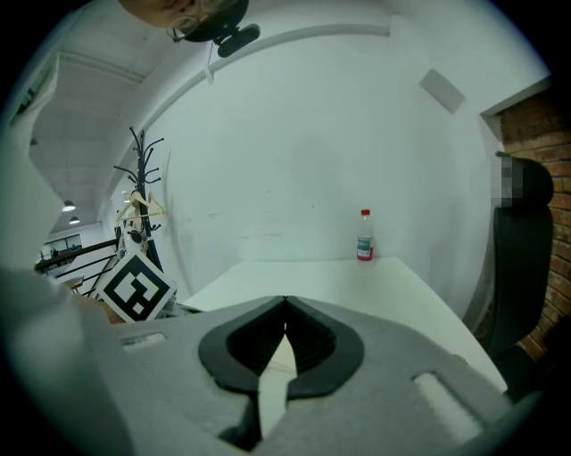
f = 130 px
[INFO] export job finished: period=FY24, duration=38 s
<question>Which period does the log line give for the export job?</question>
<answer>FY24</answer>
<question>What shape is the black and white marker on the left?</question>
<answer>Square, tilted like a diamond</answer>
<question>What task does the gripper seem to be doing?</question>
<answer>Possibly approaching the table to pick something up</answer>
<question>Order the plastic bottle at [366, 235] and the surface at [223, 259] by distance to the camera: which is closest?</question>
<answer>the plastic bottle at [366, 235]</answer>
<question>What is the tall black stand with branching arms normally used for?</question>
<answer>Hanging coats and clothes</answer>
